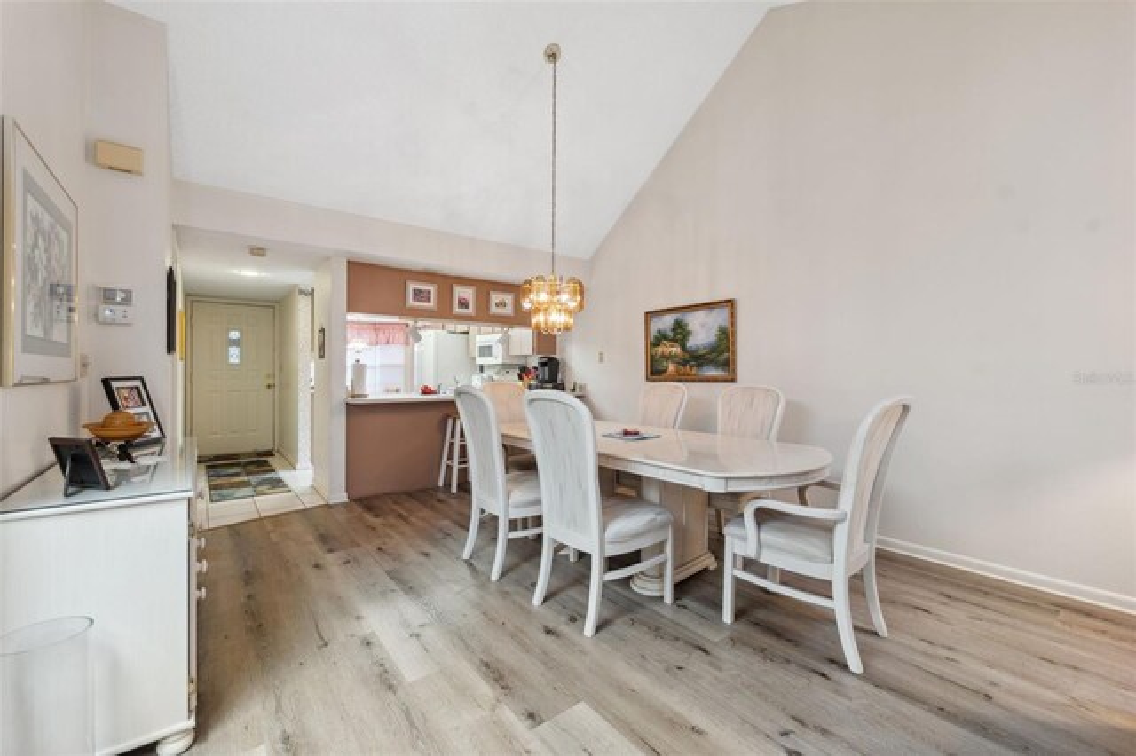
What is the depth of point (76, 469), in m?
1.267
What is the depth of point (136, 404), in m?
2.113
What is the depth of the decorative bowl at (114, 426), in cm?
163.5
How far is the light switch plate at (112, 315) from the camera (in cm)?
211.9
